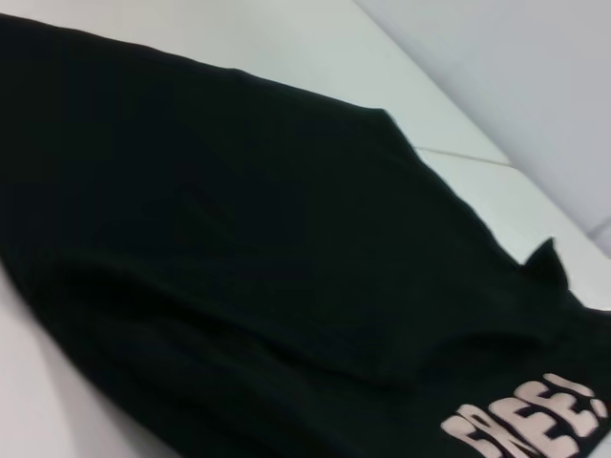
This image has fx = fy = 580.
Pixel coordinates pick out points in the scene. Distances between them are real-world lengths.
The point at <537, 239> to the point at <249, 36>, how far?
Around 43.9 cm
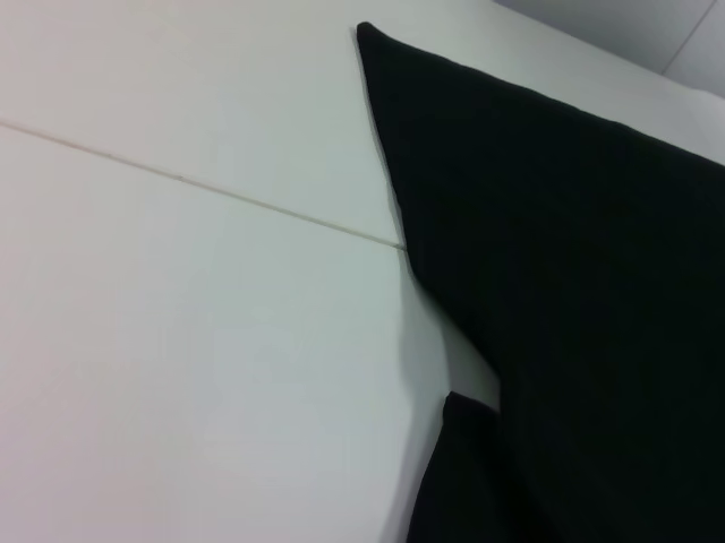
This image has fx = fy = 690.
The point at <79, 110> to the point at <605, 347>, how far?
Around 29.7 cm
